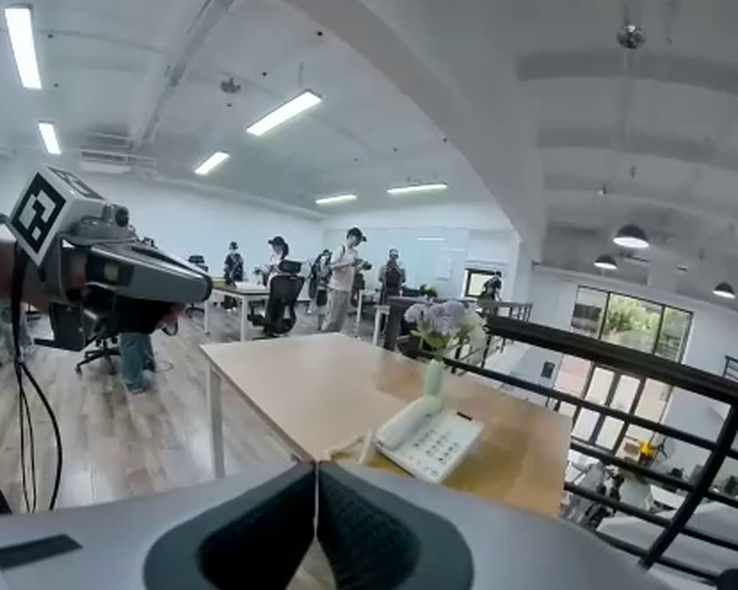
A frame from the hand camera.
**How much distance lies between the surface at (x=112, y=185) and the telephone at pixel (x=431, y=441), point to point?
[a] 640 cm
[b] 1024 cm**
a

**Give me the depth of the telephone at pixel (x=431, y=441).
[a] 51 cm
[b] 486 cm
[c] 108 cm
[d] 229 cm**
a

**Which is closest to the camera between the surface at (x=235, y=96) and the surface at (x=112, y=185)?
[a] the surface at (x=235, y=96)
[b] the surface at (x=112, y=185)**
a

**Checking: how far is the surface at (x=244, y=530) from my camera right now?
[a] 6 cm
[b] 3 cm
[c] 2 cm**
a

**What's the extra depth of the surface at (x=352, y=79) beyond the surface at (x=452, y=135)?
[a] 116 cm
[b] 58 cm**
a

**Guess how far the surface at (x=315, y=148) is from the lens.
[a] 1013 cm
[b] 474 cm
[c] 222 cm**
b

